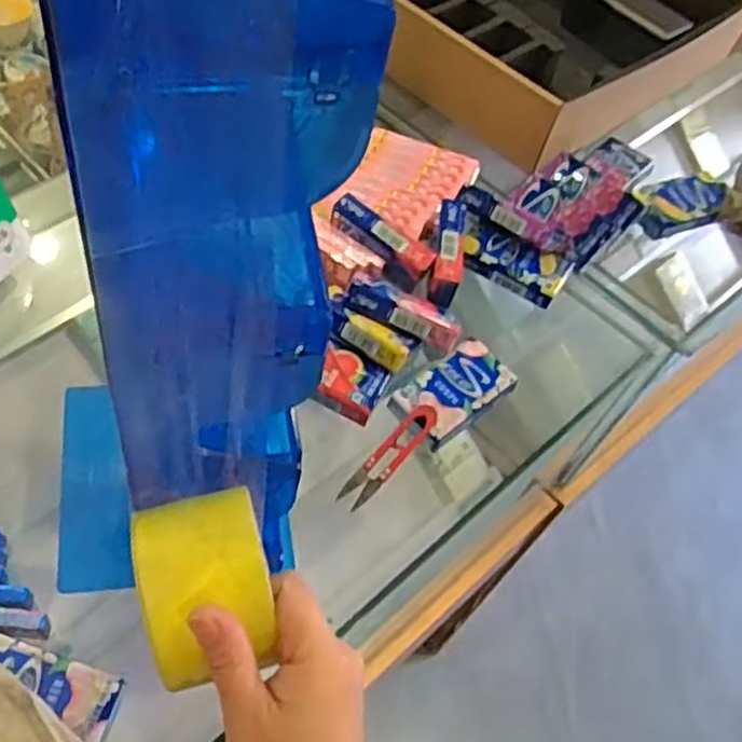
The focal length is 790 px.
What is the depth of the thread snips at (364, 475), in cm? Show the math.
Edge pixels: (437, 413), (350, 508)
Physical size ≈ 9.6 cm
Size in the image = sqrt((437 - 350)^2 + (508 - 413)^2) = 129 px
Distance from the camera = focal length * physical size / size in the image = 790 * 9.6 / 129 = 58.8 cm
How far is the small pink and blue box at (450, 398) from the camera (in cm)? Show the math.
Edge pixels: (404, 415), (489, 349)
Physical size ≈ 8.4 cm
Size in the image = sqrt((489 - 404)^2 + (415 - 349)^2) = 108 px
Distance from the camera = focal length * physical size / size in the image = 790 * 8.4 / 108 = 61.4 cm
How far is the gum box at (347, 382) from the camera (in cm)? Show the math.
Edge pixels: (322, 366), (382, 398)
Physical size ≈ 5.2 cm
Size in the image = sqrt((382 - 322)^2 + (398 - 366)^2) = 68 px
Distance from the camera = focal length * physical size / size in the image = 790 * 5.2 / 68 = 60.4 cm
